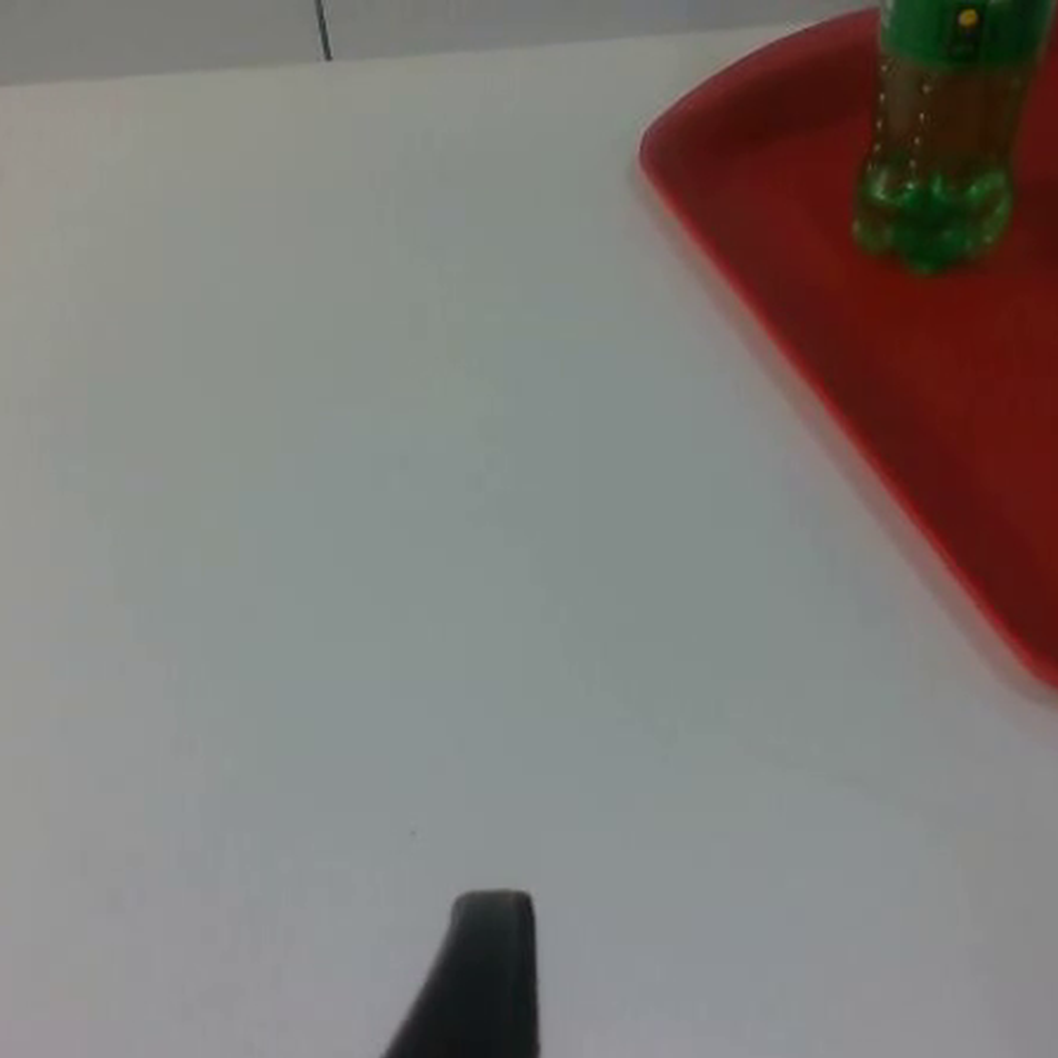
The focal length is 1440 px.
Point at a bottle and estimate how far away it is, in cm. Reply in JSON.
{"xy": [955, 57], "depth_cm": 52.0}
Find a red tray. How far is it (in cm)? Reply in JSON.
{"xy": [1028, 400], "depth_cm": 54.6}
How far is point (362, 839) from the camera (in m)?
0.449
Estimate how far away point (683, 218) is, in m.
0.614
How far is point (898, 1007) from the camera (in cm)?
40.1
